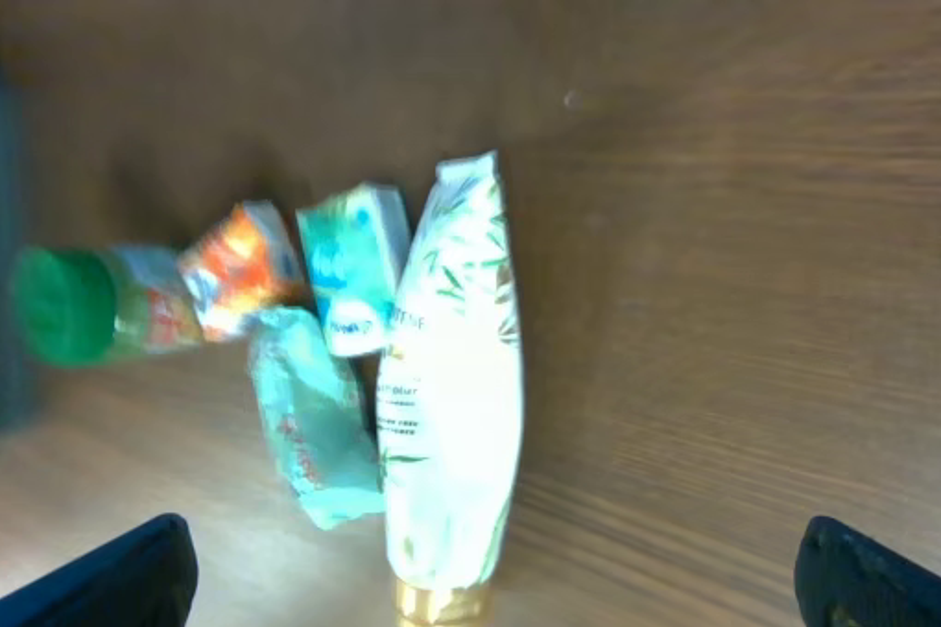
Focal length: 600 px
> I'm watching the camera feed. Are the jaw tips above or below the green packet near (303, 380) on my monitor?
below
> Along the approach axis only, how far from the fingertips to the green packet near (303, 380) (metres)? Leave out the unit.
0.190
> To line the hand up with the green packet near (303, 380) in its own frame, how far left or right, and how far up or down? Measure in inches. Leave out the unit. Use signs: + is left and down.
[3.7, 3.0]
